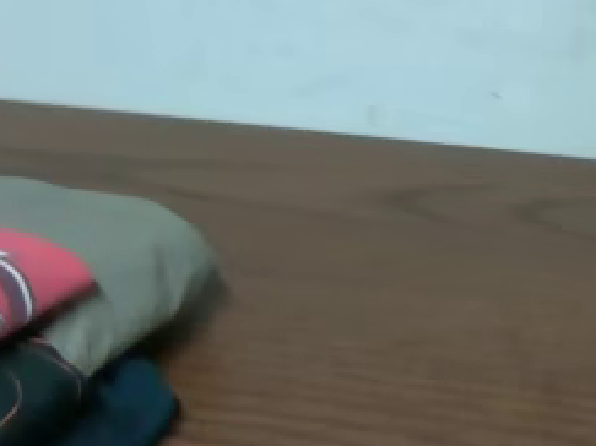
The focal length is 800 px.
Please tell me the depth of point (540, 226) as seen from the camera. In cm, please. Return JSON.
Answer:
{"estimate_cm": 49.3}
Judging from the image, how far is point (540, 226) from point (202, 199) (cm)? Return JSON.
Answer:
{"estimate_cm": 21.3}
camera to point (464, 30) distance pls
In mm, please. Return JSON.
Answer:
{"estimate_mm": 567}
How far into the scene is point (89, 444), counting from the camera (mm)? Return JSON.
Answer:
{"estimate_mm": 309}
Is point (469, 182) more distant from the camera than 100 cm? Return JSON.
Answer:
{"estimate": false}
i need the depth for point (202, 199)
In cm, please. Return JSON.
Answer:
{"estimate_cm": 52.5}
